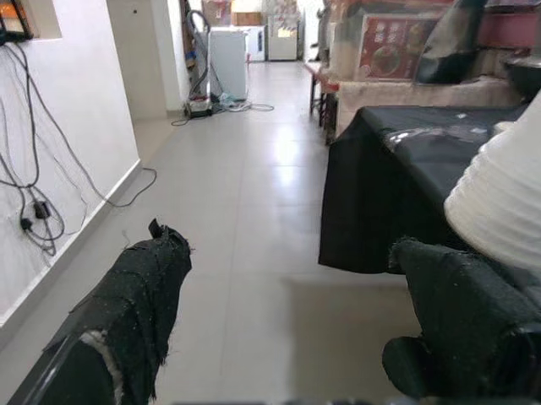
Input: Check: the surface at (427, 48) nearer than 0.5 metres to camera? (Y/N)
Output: N
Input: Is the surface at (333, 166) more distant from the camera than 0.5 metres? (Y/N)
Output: Y
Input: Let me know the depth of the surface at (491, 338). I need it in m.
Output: 0.063
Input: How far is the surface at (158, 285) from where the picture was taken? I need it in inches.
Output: 3.1
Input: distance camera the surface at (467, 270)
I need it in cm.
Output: 7.3
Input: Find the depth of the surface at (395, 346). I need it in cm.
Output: 9.3
